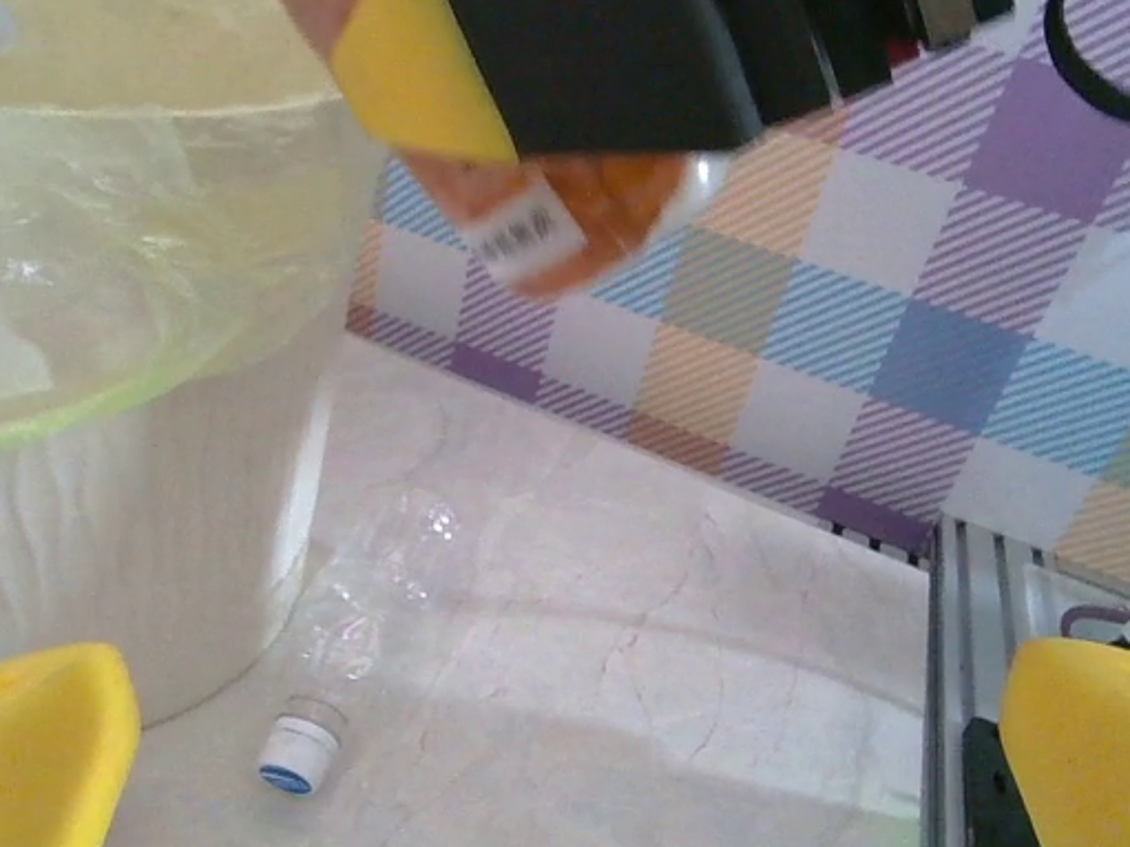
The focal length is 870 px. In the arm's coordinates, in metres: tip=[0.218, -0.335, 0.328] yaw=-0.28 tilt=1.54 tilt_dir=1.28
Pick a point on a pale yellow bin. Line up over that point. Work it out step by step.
Pale yellow bin: pixel (122, 175)
Where the gripper would land: below the picture
Error right in the picture ≈ -0.123 m
Error up in the picture ≈ 0.176 m
Picture right, in the arm's axes = (cos(yaw), sin(yaw)) = (cos(-0.28), sin(-0.28)) = (0.961, -0.276)
Picture up, in the arm's axes = (-sin(yaw), cos(yaw)) = (0.276, 0.961)
Move = error right × picture right + error up × picture up = -0.123 × (0.961, -0.276) + 0.176 × (0.276, 0.961) = (-0.070, 0.203) m
New position = tip + move = (0.218, -0.335) + (-0.070, 0.203) = (0.148, -0.132) m
Distance to move = √((-0.070)² + 0.203²) = 0.215 m
Lined up before the move (within 0.02 m)? 0.215 ≥ 0.02, so no
